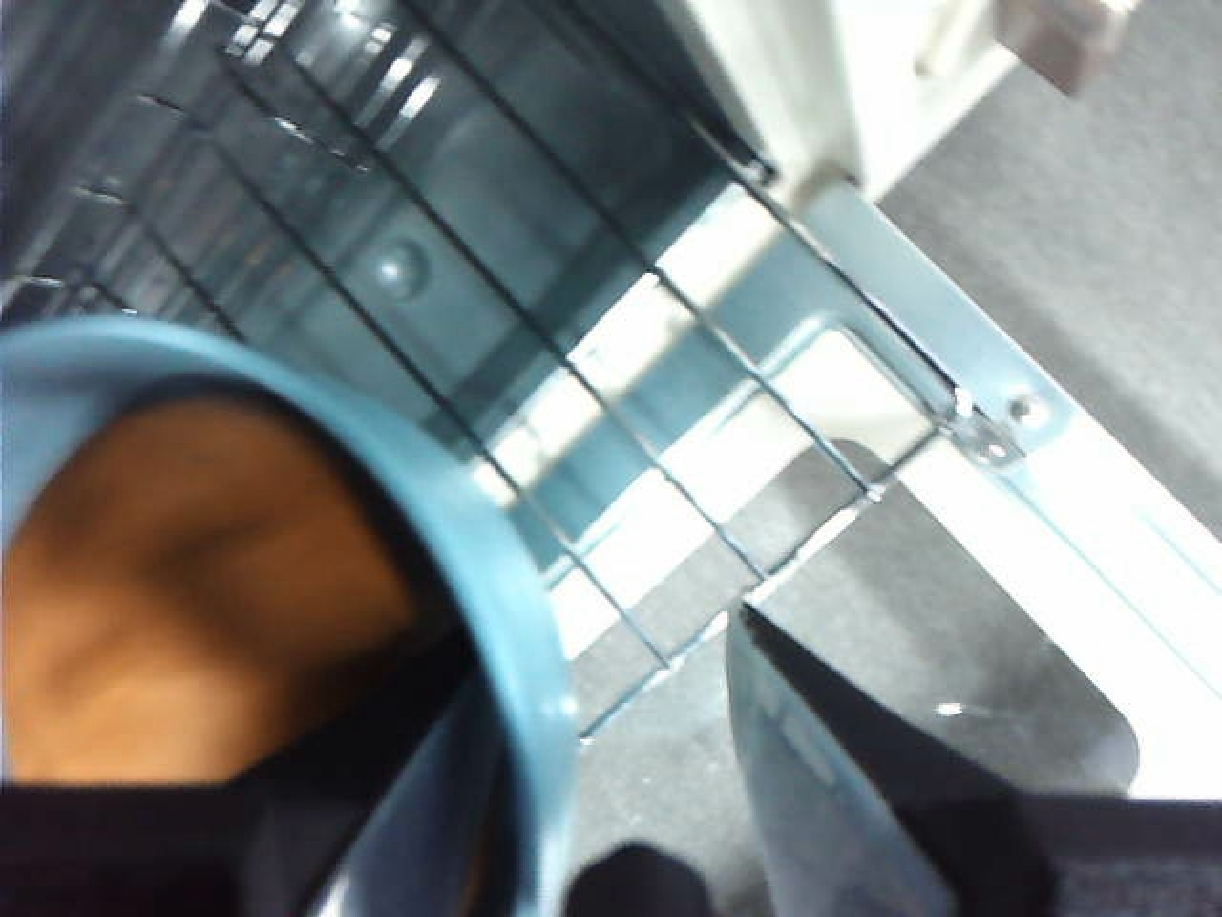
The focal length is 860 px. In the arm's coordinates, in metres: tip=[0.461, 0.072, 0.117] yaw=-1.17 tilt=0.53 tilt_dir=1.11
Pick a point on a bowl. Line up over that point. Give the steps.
Bowl: at (487, 575)
Going straight down, the gripper lands at: (625, 621)
Offset right in the image ≈ -0.003 m
Offset up in the image ≈ 0.011 m
Image right, in the arm's axes = (cos(yaw), sin(yaw)) = (cos(-1.17), sin(-1.17)) = (0.390, -0.921)
Image up, in the arm's axes = (-sin(yaw), cos(yaw)) = (0.921, 0.390)
Move = offset right · image right + offset up · image up = -0.003 · (0.390, -0.921) + 0.011 · (0.921, 0.390) = (0.009, 0.007) m
Target = tip + move = (0.461, 0.072) + (0.009, 0.007) = (0.470, 0.079) m
Length of the move = √(0.009² + 0.007²) = 0.011 m
Lined up before the move (within 0.02 m)? 0.011 < 0.02, so yes
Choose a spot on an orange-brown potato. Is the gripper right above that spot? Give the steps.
Orange-brown potato: at (193, 595)
Going straight down, the gripper lands at: (625, 621)
Offset right in the image ≈ -0.046 m
Offset up in the image ≈ 0.007 m
Image right, in the arm's axes = (cos(yaw), sin(yaw)) = (cos(-1.17), sin(-1.17)) = (0.390, -0.921)
Image up, in the arm's axes = (-sin(yaw), cos(yaw)) = (0.921, 0.390)
Move = offset right · image right + offset up · image up = -0.046 · (0.390, -0.921) + 0.007 · (0.921, 0.390) = (-0.011, 0.045) m
Target = tip + move = (0.461, 0.072) + (-0.011, 0.045) = (0.450, 0.117) m
Length of the move = √((-0.011)² + 0.045²) = 0.046 m
Lined up (within 0.02 m)? 0.046 ≥ 0.02, so no
